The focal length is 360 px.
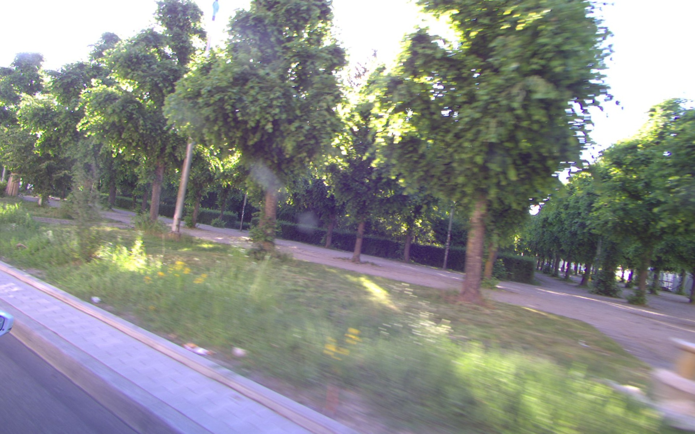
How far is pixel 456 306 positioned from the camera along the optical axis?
811 cm

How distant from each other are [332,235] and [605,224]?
1732cm

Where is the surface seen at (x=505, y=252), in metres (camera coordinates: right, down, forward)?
(11.79, 1.91, 26.97)

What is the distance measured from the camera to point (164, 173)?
51.9ft

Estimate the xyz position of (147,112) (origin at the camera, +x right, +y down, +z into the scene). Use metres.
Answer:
(-7.95, -4.35, 14.12)

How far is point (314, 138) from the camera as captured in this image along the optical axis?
959 centimetres

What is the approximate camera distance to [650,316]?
12816 millimetres

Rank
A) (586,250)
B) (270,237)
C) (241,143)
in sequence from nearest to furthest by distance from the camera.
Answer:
(241,143) → (270,237) → (586,250)

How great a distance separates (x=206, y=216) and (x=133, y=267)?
40277mm

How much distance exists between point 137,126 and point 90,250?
9.73 m

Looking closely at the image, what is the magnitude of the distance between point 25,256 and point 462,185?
865 centimetres

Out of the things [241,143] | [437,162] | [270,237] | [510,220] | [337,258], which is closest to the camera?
[437,162]

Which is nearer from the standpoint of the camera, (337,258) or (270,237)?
(270,237)

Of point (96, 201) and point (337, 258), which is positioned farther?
point (337, 258)

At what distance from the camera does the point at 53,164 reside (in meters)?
23.4

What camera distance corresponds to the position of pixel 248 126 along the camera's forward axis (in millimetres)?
9058

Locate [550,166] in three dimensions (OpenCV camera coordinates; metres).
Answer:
(4.37, -1.25, 7.74)

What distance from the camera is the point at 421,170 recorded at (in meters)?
8.81

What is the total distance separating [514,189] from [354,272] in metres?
5.83

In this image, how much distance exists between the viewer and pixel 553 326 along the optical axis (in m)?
7.23

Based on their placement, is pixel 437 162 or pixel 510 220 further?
pixel 510 220

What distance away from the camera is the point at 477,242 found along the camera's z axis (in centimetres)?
843

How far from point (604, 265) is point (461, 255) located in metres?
8.74
